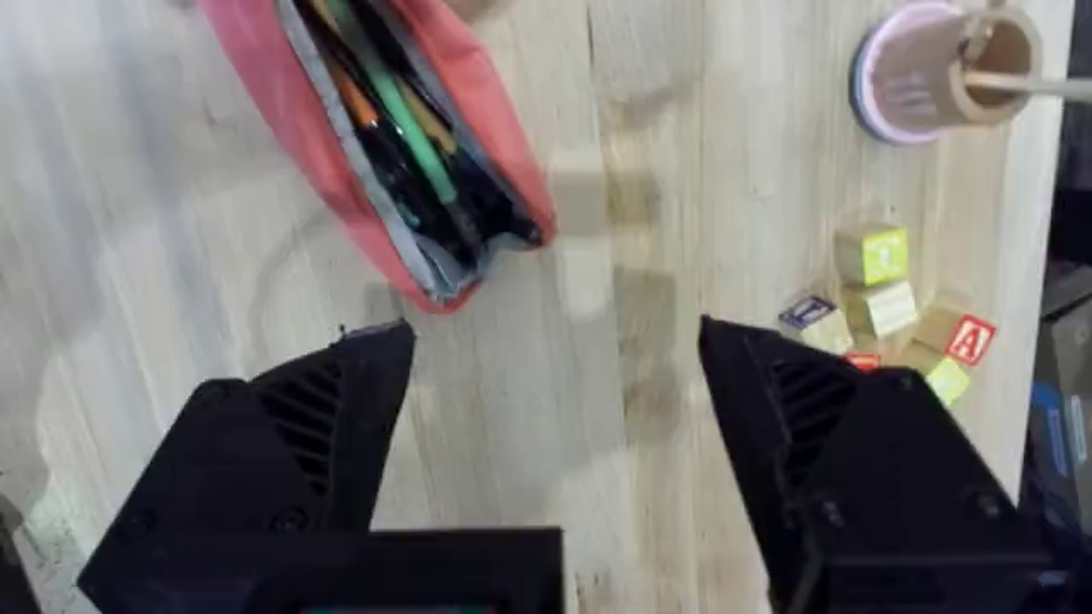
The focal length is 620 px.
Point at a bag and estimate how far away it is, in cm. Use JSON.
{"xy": [365, 70], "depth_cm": 29.9}
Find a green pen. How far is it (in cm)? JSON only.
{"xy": [427, 156], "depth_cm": 31.1}
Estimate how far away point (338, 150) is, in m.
0.279
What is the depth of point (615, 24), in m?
0.354
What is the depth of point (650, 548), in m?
0.451
